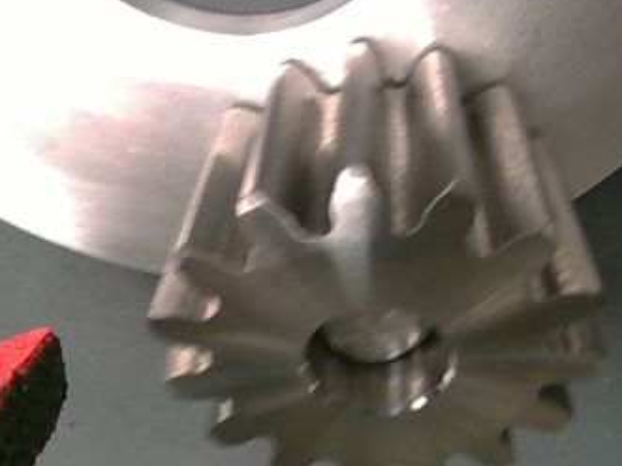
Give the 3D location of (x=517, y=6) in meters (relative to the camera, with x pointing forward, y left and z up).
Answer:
(0.085, -0.026, 0.028)

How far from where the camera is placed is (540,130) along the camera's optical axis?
95 mm

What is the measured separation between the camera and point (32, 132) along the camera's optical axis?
10.3 centimetres

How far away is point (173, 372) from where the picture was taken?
0.283ft

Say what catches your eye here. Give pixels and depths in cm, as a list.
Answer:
- larger gear [373,301]: 7.7 cm

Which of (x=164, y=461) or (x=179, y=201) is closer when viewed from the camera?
(x=179, y=201)

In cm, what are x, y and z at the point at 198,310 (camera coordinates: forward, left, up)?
(8.0, 1.2, -0.8)

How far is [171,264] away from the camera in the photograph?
82 mm

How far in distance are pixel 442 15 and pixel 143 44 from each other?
1.54 inches

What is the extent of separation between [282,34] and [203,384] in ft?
0.145

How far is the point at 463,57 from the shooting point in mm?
91

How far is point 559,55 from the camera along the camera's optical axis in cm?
8.9

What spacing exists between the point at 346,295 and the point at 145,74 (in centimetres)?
4.3

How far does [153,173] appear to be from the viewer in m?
0.106

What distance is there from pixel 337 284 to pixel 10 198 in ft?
0.198

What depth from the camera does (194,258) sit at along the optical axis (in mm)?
76

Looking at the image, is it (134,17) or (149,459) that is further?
(149,459)

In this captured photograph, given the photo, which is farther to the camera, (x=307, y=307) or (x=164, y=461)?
(x=164, y=461)
